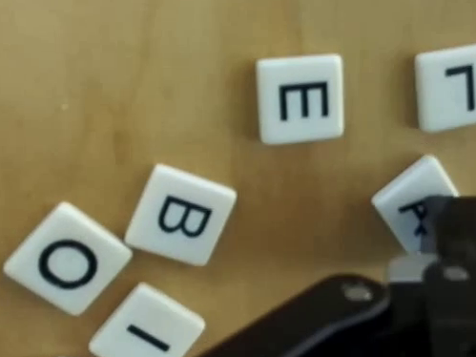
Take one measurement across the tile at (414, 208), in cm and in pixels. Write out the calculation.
True size: about 1.9 cm
Edges: (390, 229), (451, 180)
Apparent size = sqrt((451 - 390)^2 + (229 - 180)^2) = 78 px
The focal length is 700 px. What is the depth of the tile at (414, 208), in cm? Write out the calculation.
Depth = focal length * true size / apparent size = 700 * 1.9 / 78 = 17.1 cm
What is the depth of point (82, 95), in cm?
14.1
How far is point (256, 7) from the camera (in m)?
0.148
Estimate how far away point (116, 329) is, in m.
0.152
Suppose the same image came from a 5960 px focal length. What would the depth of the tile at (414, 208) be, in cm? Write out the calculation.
Depth = focal length * true size / apparent size = 5960 * 1.9 / 78 = 145.2 cm
